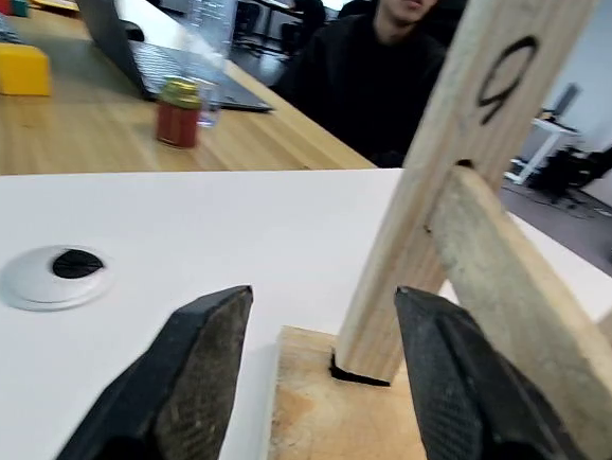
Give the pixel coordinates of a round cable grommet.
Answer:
(53,275)

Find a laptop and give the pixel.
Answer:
(169, 59)

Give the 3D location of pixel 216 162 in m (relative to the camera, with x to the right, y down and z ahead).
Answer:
(-0.111, -0.082, 0.412)

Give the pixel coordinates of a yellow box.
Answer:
(19, 69)

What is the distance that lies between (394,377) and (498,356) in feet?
0.411

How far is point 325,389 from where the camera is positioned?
160 mm

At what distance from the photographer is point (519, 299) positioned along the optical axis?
78 mm

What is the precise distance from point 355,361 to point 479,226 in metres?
0.100

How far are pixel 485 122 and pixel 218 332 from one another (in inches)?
4.51

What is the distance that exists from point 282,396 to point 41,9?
3.355 feet

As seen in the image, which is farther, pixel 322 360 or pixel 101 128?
pixel 101 128

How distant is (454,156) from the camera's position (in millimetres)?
123

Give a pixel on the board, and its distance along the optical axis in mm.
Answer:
(338, 431), 141 mm

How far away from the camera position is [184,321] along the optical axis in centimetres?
6.9

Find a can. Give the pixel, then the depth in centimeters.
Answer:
[180,112], 39.9 centimeters

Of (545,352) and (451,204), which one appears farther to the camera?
(451,204)

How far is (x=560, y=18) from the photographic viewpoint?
0.104 metres

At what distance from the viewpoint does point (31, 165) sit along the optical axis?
30.0cm

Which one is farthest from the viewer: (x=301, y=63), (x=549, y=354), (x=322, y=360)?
(x=301, y=63)

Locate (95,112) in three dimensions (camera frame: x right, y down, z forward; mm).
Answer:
(-259, -142, 421)

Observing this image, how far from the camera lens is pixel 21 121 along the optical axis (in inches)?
14.04

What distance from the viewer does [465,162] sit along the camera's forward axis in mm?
124
